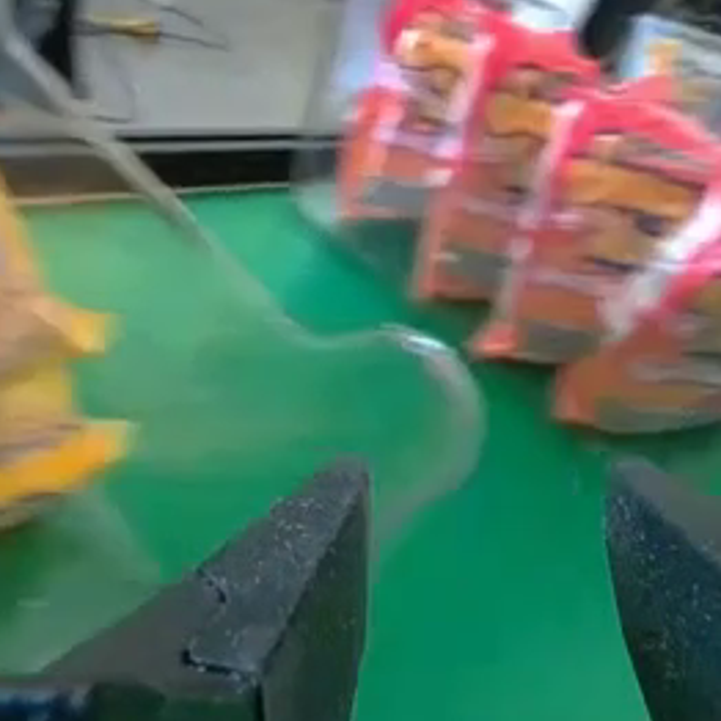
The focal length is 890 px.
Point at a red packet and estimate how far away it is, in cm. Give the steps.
Location: (540, 72)
Edge pixels: (464, 297), (548, 35)
Span in pixels = √((548 − 464)² + (297 − 35)²) = 275 px
Actual span ≈ 11.8 cm
Depth = focal length × actual span ÷ span in pixels = 890 × 11.8 ÷ 275 = 38.2 cm
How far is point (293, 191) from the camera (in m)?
0.429
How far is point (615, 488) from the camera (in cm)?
10.2
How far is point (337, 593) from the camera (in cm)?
8.2
